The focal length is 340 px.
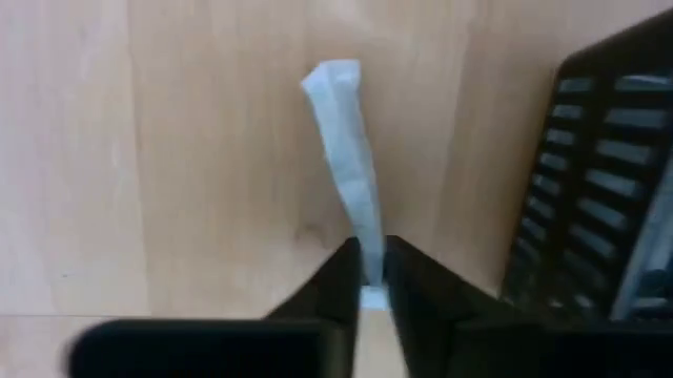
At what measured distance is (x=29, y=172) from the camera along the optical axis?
0.093 metres

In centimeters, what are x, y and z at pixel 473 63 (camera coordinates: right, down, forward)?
(3.9, -3.7, 9.8)

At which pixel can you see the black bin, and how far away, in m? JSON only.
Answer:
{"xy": [599, 189], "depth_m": 0.077}

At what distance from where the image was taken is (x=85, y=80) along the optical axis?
0.088 metres

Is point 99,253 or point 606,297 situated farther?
point 99,253

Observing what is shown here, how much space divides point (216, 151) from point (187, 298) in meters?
0.050

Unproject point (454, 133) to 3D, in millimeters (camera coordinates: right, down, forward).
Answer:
(35, -17, 103)

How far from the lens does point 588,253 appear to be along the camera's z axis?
0.078 metres

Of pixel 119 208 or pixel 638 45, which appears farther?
pixel 119 208

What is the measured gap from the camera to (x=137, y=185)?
0.097m

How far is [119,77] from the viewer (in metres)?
0.089

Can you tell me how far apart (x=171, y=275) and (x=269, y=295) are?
1.23 inches

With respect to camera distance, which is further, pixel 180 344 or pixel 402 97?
pixel 402 97

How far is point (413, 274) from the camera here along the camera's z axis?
7.6cm

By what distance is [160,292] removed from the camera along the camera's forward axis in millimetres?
108

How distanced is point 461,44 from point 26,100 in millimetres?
118

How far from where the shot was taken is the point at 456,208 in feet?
0.363

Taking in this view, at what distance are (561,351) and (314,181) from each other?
77mm
